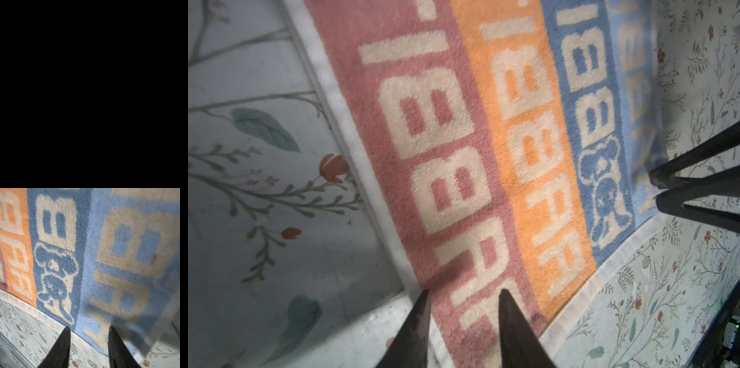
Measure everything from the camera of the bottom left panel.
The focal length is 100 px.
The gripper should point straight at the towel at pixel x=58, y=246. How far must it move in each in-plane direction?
2.4 centimetres to the left, 6.7 centimetres up
